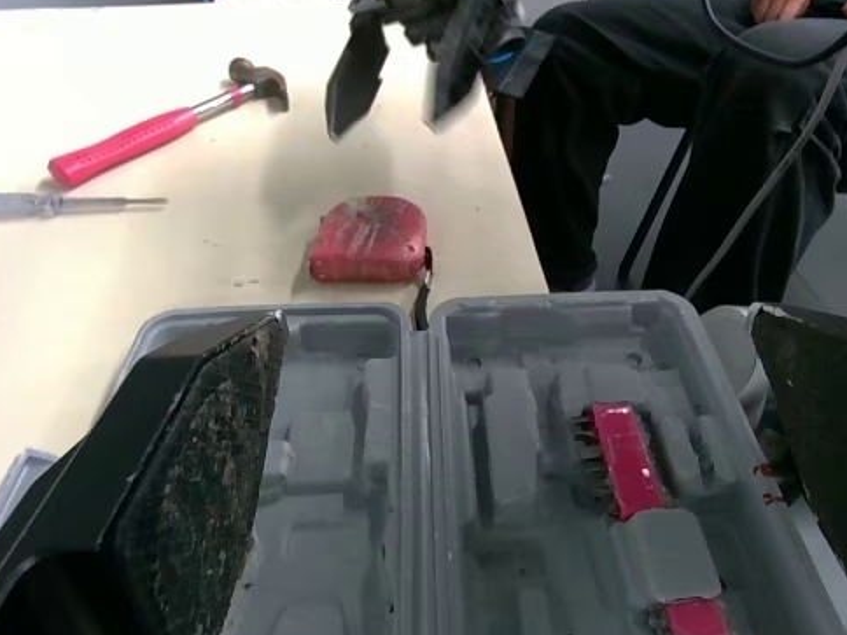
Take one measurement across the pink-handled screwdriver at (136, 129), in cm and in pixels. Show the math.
Actual span ≈ 16.4 cm
Endpoints: (50, 161), (282, 76)
Span in the image = √((282 − 50)² + (161 − 76)²) = 247 px
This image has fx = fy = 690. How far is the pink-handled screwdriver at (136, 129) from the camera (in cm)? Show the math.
Distance = focal length × actual span / span in the image = 690 × 16.4 / 247 = 45.8 cm
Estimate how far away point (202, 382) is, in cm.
7.3
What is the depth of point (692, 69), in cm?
104.6
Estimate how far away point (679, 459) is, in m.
0.244
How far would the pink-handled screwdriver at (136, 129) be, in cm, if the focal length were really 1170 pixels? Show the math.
Distance = focal length × actual span / span in the image = 1170 × 16.4 / 247 = 77.7 cm
